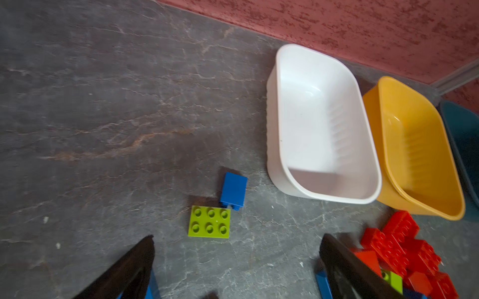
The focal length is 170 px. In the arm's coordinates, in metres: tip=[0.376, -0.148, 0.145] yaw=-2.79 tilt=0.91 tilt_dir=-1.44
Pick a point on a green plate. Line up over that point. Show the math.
Green plate: at (209, 221)
Where the gripper would land: (208, 236)
Gap right in the picture ~ 0.000 m
Gap up in the picture ~ 0.015 m
Picture right, in the arm's axes = (cos(yaw), sin(yaw)) = (cos(-2.79), sin(-2.79)) = (-0.939, -0.344)
Picture up, in the arm's axes = (-sin(yaw), cos(yaw)) = (0.344, -0.939)
Move = gap right * picture right + gap up * picture up = 0.000 * (-0.939, -0.344) + 0.015 * (0.344, -0.939) = (0.005, -0.014) m
Target = tip + move = (0.376, -0.148) + (0.005, -0.014) = (0.381, -0.162) m
Distance to move = sqrt(0.005**2 + (-0.014)**2) = 0.015 m
Lined up before the move (within 0.02 m)? 0.015 < 0.02, so yes
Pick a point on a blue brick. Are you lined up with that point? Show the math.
Blue brick: at (233, 191)
Where the gripper would land: (208, 236)
Gap right in the picture ~ 0.030 m
Gap up in the picture ~ 0.051 m
Picture right, in the arm's axes = (cos(yaw), sin(yaw)) = (cos(-2.79), sin(-2.79)) = (-0.939, -0.344)
Picture up, in the arm's axes = (-sin(yaw), cos(yaw)) = (0.344, -0.939)
Move = gap right * picture right + gap up * picture up = 0.030 * (-0.939, -0.344) + 0.051 * (0.344, -0.939) = (-0.011, -0.058) m
Target = tip + move = (0.376, -0.148) + (-0.011, -0.058) = (0.365, -0.206) m
Distance to move = sqrt((-0.011)**2 + (-0.058)**2) = 0.059 m
Lined up (within 0.02 m)? 0.059 >= 0.02, so no
